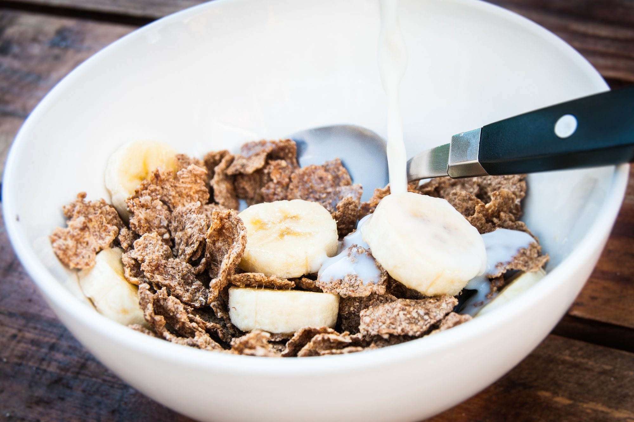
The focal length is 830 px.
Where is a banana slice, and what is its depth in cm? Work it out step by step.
Location: (425, 243)
Edge pixels: (372, 215), (481, 273)
Size in pixels = sqrt((481 - 372)^2 + (273 - 215)^2) = 123 px
Physical size: about 3.1 cm
Distance from the camera = focal length * physical size / size in pixels = 830 * 3.1 / 123 = 20.9 cm
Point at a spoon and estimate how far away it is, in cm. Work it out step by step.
Location: (348, 150)
Edge pixels: (293, 133), (386, 169)
Size in pixels = sqrt((386 - 293)^2 + (169 - 133)^2) = 100 px
Physical size: about 3.2 cm
Distance from the camera = focal length * physical size / size in pixels = 830 * 3.2 / 100 = 26.6 cm
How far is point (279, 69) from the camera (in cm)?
27.8
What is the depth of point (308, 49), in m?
0.277
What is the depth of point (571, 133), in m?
0.181
